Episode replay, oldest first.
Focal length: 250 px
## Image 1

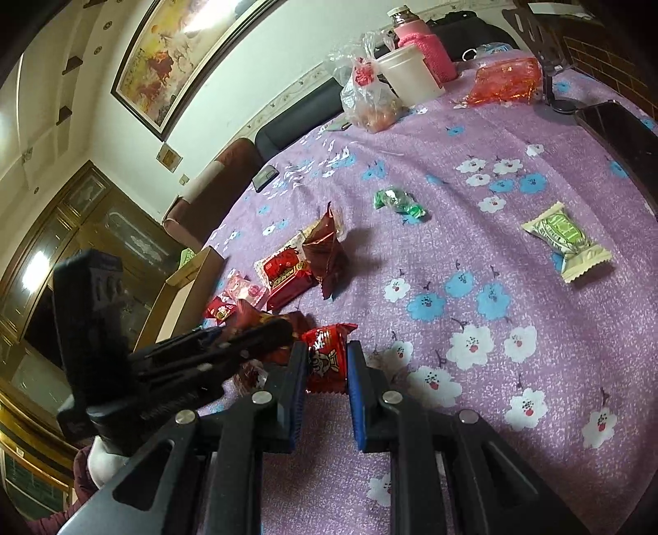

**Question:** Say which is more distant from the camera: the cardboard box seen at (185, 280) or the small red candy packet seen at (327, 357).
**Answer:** the cardboard box

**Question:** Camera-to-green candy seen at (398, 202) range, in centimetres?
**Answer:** 19.7 cm

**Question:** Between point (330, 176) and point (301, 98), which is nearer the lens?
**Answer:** point (330, 176)

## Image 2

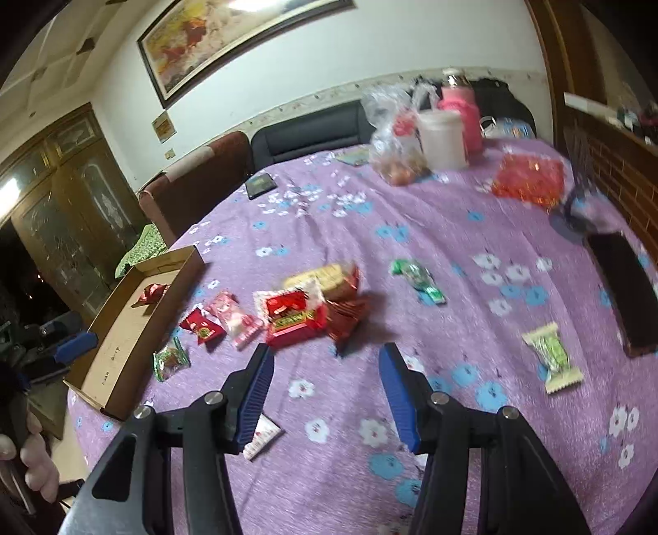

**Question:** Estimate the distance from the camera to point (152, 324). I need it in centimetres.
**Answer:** 27.7 cm

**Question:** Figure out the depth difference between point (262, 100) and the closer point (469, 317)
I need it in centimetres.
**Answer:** 132.5 cm

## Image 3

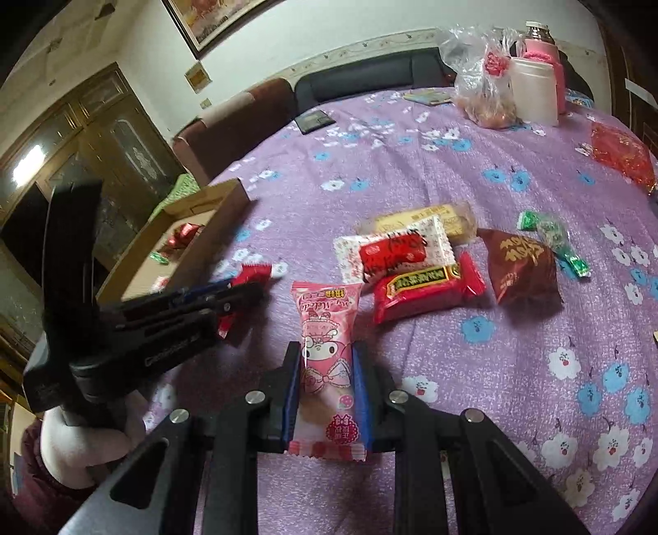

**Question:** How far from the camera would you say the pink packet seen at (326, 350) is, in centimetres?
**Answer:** 11.3 cm

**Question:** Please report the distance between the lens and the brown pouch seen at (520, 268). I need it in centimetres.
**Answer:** 9.6 cm

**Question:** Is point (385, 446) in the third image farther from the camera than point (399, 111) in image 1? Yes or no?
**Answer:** no

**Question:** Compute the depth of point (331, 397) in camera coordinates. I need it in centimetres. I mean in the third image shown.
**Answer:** 10.2 cm

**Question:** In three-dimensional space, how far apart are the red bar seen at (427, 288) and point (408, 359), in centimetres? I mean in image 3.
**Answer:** 4.0 cm

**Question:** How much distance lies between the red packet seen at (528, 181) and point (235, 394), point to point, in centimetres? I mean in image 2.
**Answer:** 42.7 cm

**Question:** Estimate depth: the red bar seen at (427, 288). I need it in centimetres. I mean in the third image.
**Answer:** 13.0 cm

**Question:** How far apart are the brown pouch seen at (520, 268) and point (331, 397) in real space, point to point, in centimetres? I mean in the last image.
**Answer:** 10.9 cm

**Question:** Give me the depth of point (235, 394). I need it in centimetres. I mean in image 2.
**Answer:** 7.8 cm

